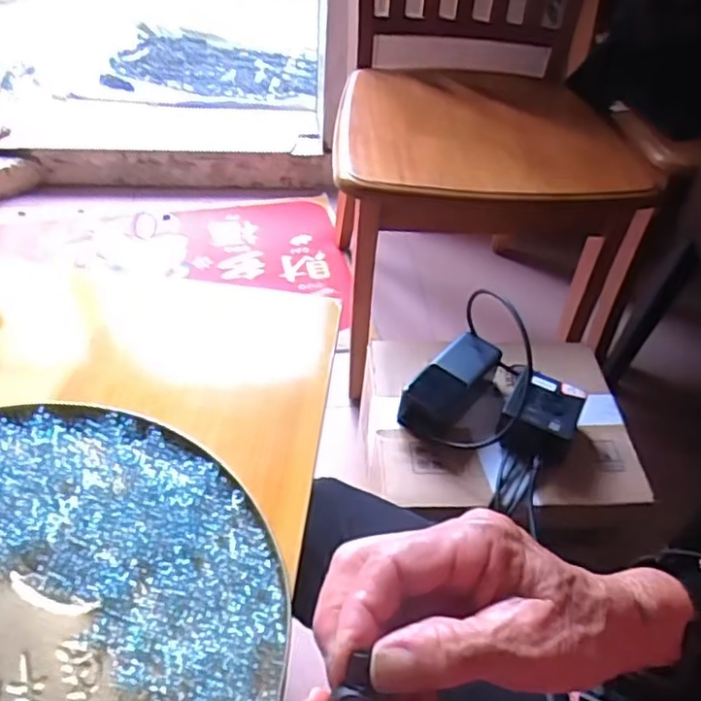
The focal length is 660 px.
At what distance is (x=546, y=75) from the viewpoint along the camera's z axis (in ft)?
3.602

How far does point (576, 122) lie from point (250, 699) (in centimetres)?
94.7

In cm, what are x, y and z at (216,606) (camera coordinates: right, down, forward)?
(-6.7, 12.9, 33.7)

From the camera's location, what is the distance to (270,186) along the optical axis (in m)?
1.581

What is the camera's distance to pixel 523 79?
1095 millimetres

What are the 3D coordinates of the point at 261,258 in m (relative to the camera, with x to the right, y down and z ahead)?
(-0.187, -0.195, 1.397)

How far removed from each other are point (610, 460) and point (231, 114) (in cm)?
138.4

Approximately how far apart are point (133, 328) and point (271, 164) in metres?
0.497

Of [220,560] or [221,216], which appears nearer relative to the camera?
[220,560]

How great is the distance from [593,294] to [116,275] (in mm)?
945

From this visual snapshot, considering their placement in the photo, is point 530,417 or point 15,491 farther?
point 530,417

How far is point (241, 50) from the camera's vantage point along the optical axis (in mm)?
2226

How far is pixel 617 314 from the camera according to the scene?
1.033 meters

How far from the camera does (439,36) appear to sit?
3.531 ft

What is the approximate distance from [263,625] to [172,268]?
3.649 feet

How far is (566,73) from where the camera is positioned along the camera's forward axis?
1.107 metres

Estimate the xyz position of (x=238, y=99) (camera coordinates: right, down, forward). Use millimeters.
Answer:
(-332, -747, 1960)

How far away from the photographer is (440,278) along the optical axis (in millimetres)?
1353

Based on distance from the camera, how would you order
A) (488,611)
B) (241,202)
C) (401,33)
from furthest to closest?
(241,202)
(401,33)
(488,611)

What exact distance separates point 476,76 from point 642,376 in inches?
24.00

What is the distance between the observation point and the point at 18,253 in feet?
4.410

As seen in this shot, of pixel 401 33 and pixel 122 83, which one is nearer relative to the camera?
pixel 401 33

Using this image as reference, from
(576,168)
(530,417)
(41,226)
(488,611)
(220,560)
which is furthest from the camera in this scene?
(41,226)
